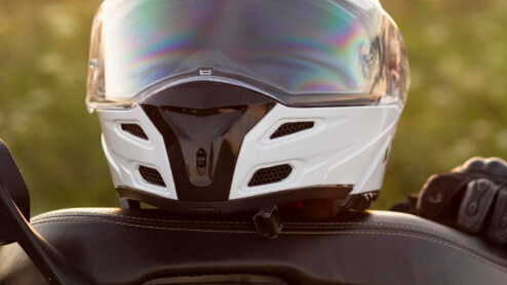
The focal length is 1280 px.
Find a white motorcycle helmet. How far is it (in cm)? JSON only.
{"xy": [246, 73], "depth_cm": 98.5}
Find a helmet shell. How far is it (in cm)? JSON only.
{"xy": [278, 128], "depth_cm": 99.1}
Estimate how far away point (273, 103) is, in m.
0.979
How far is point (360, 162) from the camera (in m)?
1.047
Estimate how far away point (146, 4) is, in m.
1.032
